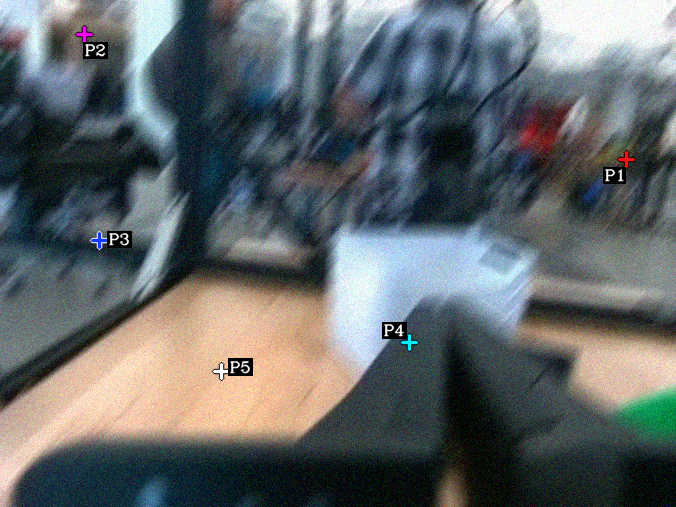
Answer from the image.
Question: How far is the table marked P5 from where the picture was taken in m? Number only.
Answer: 0.544

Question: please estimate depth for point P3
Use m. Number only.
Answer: 0.893

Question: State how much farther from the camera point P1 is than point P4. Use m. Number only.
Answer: 5.000

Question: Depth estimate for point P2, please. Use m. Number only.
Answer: 4.710

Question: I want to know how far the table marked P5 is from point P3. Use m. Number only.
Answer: 0.459

